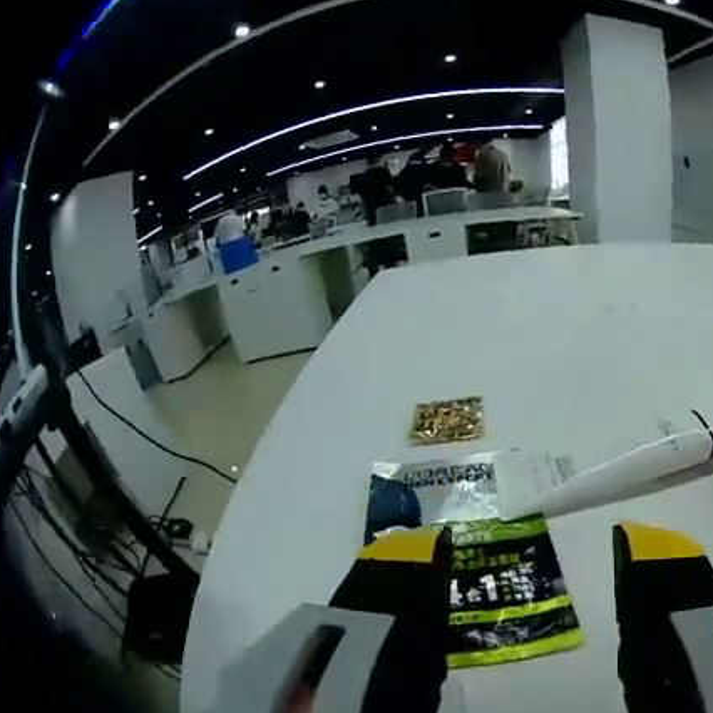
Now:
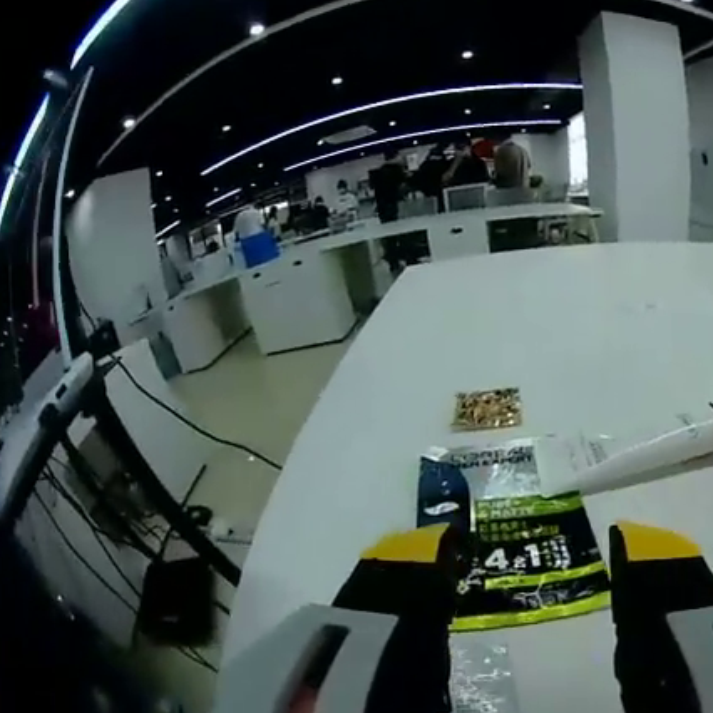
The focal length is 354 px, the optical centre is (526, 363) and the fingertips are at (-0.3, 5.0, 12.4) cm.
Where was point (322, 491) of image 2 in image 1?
[274, 509]
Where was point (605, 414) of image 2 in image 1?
[575, 427]
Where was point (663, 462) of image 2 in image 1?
[640, 478]
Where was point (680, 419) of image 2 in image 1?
[660, 428]
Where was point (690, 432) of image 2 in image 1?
[670, 444]
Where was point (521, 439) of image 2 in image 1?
[481, 454]
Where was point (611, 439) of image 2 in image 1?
[580, 454]
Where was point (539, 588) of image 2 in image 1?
[497, 625]
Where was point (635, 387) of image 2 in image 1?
[610, 394]
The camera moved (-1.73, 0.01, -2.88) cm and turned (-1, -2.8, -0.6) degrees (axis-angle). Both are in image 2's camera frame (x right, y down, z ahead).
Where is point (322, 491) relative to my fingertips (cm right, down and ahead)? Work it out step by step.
In image 1: (274, 509)
Lens distortion: too large to triangulate
Estimated depth ≈ 24.7 cm
Right of the camera ≈ -17.1 cm
Down from the camera ≈ 10.7 cm
Offset = (right, down, depth) - fingertips = (-17.1, 10.7, 24.7) - (-0.3, 5.0, 12.4) = (-16.8, 5.7, 12.3) cm
Would closing now pinch that exact spot? no
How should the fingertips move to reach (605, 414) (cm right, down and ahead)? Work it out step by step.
In image 1: (575, 427)
Lens distortion: too large to triangulate
Estimated depth ≈ 31.9 cm
Right of the camera ≈ 7.3 cm
Down from the camera ≈ 4.7 cm
Offset = (right, down, depth) - fingertips = (7.3, 4.7, 31.9) - (-0.3, 5.0, 12.4) = (7.6, -0.3, 19.5) cm
Would closing now pinch that exact spot? no
